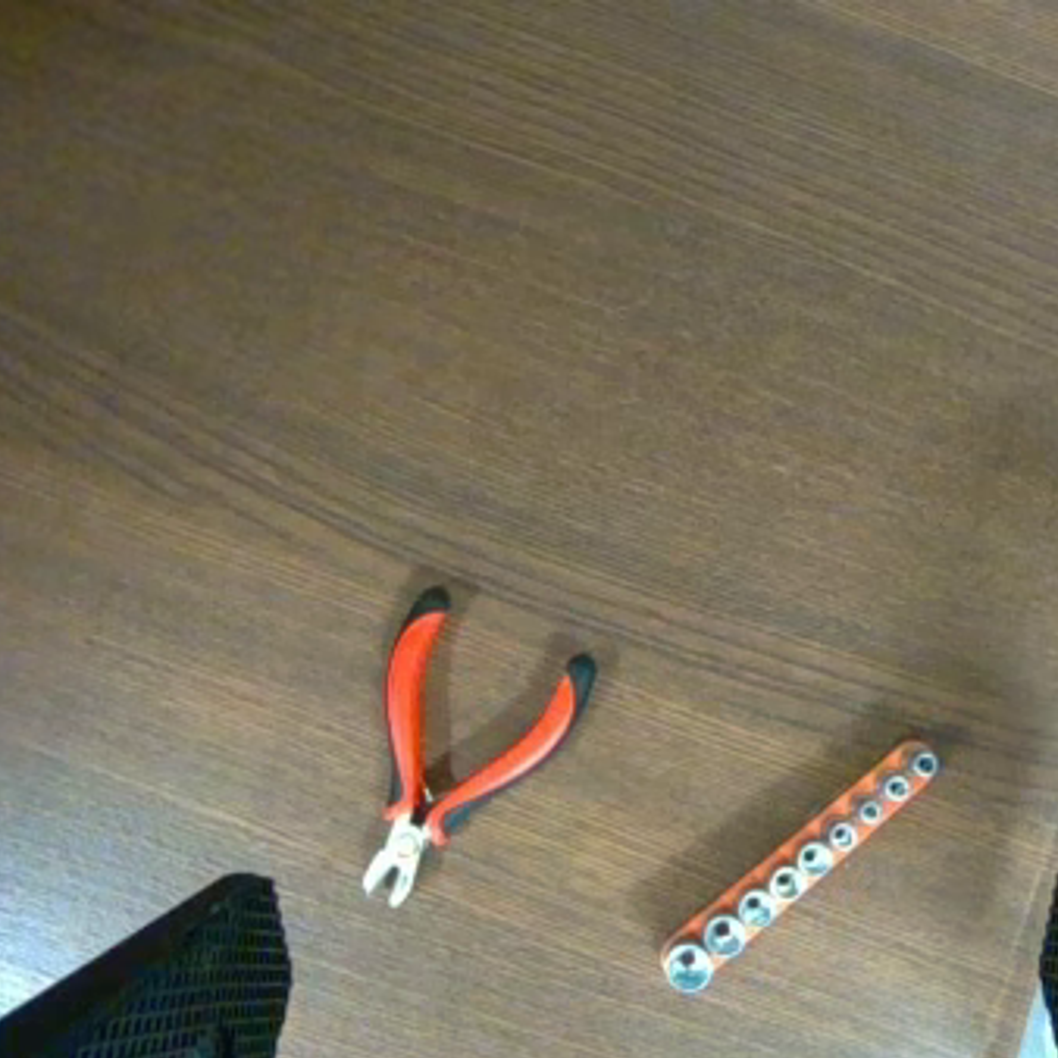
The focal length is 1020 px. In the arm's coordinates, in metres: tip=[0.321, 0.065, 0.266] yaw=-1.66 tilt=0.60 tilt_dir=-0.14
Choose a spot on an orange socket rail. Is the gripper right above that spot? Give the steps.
Orange socket rail: pixel (715, 937)
Spot straight below the gripper: (641, 769)
Gap right in the image ≈ 0.026 m
Gap up in the image ≈ -0.058 m
Image right, in the arm's axes = (cos(yaw), sin(yaw)) = (cos(-1.66), sin(-1.66)) = (-0.089, -0.996)
Image up, in the arm's axes = (-sin(yaw), cos(yaw)) = (0.996, -0.089)
Move = gap right × image right + gap up × image up = 0.026 × (-0.089, -0.996) + (-0.058) × (0.996, -0.089) = (-0.060, -0.021) m
New position = tip + move = (0.321, 0.065) + (-0.060, -0.021) = (0.261, 0.044) m
Distance to move = √((-0.060)² + (-0.021)²) = 0.064 m
Lined up (within 0.02 m)? 0.064 ≥ 0.02, so no
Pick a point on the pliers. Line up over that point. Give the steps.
Pliers: pixel (424, 815)
Spot straight below the gripper: (641, 769)
Gap right in the image ≈ -0.077 m
Gap up in the image ≈ -0.016 m
Image right, in the arm's axes = (cos(yaw), sin(yaw)) = (cos(-1.66), sin(-1.66)) = (-0.089, -0.996)
Image up, in the arm's axes = (-sin(yaw), cos(yaw)) = (0.996, -0.089)
Move = gap right × image right + gap up × image up = -0.077 × (-0.089, -0.996) + (-0.016) × (0.996, -0.089) = (-0.009, 0.078) m
New position = tip + move = (0.321, 0.065) + (-0.009, 0.078) = (0.312, 0.143) m
Distance to move = √((-0.009)² + 0.078²) = 0.079 m
Lined up to begin with (within 0.02 m)? 0.079 ≥ 0.02, so no
